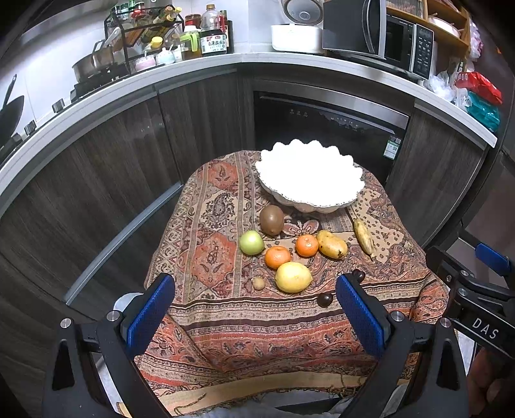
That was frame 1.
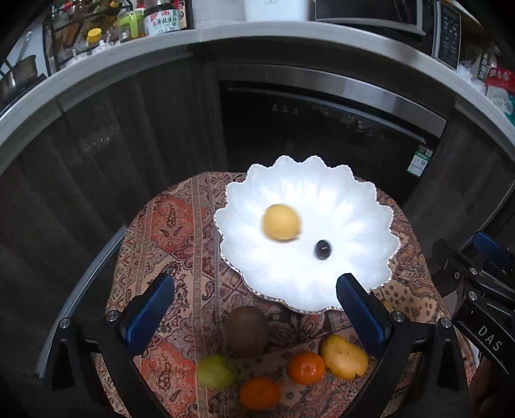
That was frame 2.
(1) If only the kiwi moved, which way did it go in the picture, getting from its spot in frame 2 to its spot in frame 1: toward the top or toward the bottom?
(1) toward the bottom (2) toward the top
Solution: 2
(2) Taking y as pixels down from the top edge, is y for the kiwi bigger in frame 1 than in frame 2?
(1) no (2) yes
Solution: 1
